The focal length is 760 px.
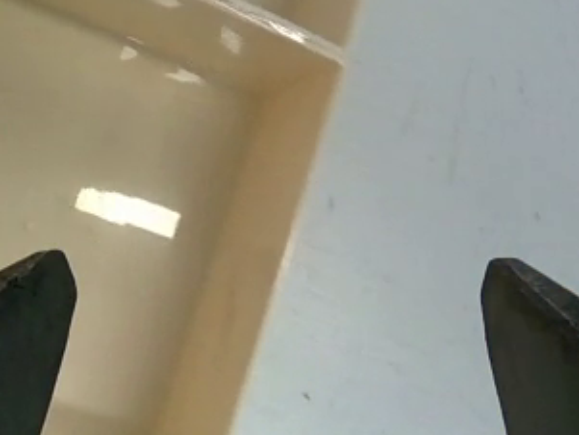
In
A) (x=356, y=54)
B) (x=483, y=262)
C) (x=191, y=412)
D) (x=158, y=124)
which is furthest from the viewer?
(x=483, y=262)

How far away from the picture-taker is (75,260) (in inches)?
11.18

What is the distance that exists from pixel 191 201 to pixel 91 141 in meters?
0.04

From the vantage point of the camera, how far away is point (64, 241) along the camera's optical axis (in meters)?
0.28

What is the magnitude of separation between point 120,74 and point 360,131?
10.8 cm

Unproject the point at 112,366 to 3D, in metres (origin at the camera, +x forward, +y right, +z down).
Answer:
(0.288, -0.067, 0.056)

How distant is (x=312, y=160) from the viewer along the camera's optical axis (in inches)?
9.61

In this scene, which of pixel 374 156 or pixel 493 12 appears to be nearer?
pixel 374 156

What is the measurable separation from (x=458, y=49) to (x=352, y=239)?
108mm

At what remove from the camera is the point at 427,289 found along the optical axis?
1.132 feet

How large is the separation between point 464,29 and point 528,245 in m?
0.11

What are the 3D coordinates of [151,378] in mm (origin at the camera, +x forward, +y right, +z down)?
(294, -53, 62)

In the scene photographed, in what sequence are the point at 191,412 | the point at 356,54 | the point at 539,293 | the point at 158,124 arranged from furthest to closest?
the point at 356,54
the point at 158,124
the point at 191,412
the point at 539,293

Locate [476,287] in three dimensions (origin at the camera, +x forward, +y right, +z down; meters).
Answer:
(0.355, 0.088, 0.033)

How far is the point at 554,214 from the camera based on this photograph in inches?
14.77

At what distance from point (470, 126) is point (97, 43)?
0.577 feet

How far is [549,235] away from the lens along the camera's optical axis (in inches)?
14.70

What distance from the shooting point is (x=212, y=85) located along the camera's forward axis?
0.31m

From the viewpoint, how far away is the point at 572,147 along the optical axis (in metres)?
0.38

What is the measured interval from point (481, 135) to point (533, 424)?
258 millimetres

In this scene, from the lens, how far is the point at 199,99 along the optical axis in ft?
1.00

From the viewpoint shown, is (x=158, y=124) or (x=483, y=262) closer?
(x=158, y=124)
